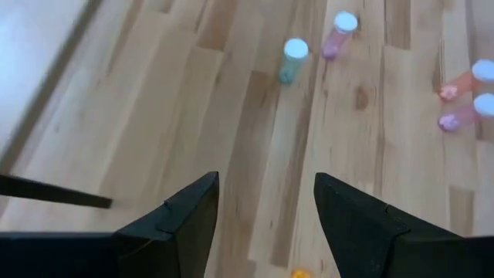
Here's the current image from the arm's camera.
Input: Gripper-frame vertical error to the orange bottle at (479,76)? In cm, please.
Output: up by 2.7 cm
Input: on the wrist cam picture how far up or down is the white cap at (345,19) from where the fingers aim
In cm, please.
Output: up by 9.0 cm
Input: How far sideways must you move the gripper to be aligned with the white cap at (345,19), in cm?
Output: right by 10.2 cm
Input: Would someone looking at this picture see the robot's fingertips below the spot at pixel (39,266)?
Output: no
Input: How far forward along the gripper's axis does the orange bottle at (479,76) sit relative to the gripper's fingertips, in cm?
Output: about 20.1 cm
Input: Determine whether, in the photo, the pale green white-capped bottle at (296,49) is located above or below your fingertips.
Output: above
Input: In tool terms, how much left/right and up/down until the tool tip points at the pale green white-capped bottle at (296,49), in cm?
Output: right by 4.1 cm, up by 5.6 cm
